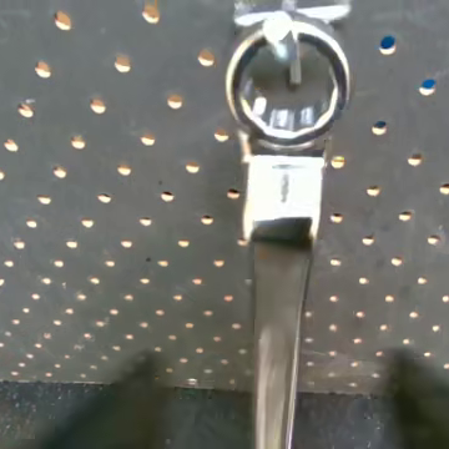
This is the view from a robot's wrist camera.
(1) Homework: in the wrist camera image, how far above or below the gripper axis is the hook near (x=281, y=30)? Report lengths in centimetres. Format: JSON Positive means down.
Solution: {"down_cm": -7}
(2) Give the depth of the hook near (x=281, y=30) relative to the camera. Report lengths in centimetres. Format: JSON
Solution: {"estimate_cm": 11}
